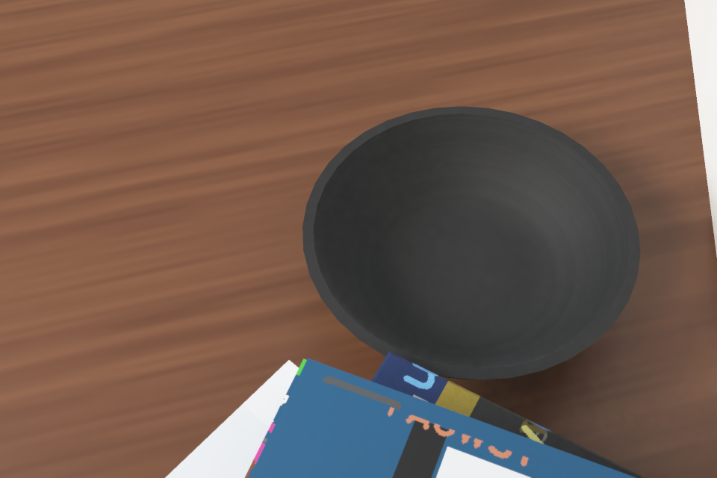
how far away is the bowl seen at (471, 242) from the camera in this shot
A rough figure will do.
255 millimetres.

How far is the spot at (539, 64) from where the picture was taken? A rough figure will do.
304 millimetres.

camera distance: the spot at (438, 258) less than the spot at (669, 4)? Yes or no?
Yes.

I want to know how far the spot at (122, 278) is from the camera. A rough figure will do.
255 millimetres.

